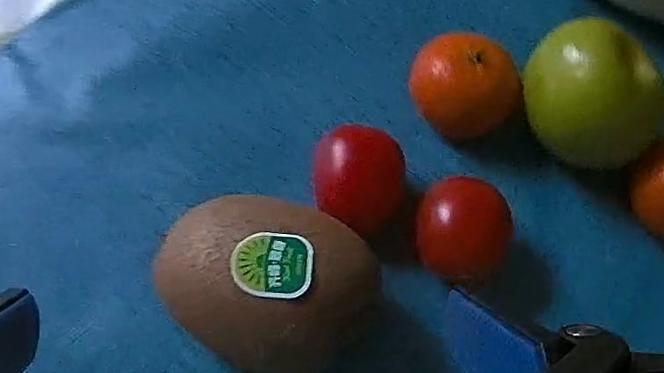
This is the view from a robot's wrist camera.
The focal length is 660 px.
- Would moving the gripper rightward in the image take it from the green apple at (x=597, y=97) toward the kiwi?
[A] yes
[B] no
- B
- If this photo were flipped upside down, would the green apple appear below the kiwi?
[A] yes
[B] no
- A
- Going sideways from the left border of the picture to the kiwi, would the path cross the green apple's horizontal position?
[A] yes
[B] no
- B
- In top-left-origin pixel coordinates, would checking whether the y of the kiwi exceeds the y of the green apple return true?
[A] yes
[B] no
- A
